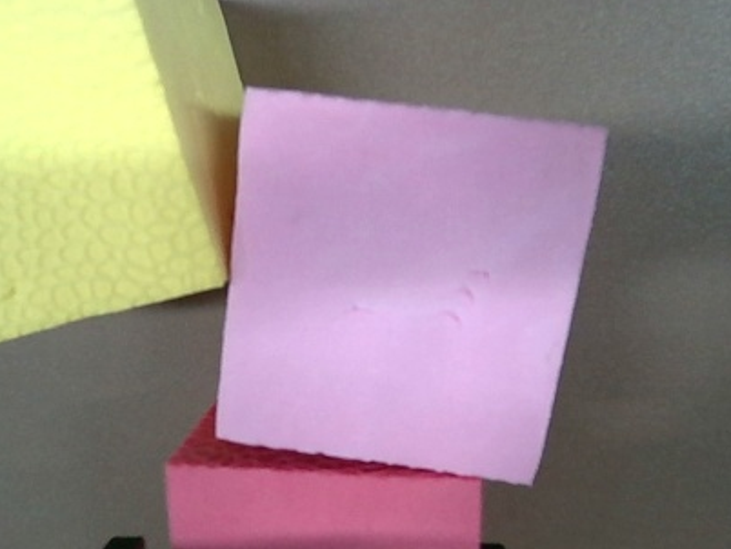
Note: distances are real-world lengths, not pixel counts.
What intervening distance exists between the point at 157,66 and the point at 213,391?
10.1 cm

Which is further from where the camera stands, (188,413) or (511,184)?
(188,413)

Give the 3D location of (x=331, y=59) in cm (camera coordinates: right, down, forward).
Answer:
(-0.8, -5.1, 17.3)

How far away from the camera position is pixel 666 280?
0.176 meters

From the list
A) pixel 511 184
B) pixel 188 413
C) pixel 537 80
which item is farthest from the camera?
pixel 188 413

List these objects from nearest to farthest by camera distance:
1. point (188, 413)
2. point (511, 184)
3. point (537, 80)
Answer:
point (511, 184)
point (537, 80)
point (188, 413)

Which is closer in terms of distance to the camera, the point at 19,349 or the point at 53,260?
the point at 53,260

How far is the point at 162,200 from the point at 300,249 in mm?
24

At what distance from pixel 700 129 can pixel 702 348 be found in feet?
0.177

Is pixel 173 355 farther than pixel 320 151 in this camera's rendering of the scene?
Yes

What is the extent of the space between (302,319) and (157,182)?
0.033 metres

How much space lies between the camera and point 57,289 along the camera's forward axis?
122 millimetres

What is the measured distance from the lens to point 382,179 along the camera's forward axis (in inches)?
4.63

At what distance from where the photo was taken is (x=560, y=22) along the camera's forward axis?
0.168m

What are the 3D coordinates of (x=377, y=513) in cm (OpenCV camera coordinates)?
(0.2, 4.5, 12.9)

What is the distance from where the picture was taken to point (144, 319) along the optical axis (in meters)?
0.189

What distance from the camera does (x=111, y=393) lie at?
7.61 inches

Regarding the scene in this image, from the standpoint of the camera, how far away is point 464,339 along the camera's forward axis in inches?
4.79

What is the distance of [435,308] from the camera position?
0.397 ft

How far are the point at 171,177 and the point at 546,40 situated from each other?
98 mm

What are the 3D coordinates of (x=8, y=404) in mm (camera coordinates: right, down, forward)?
(-102, 37, 196)

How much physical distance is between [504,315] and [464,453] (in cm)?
2.6

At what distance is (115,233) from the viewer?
4.70 inches
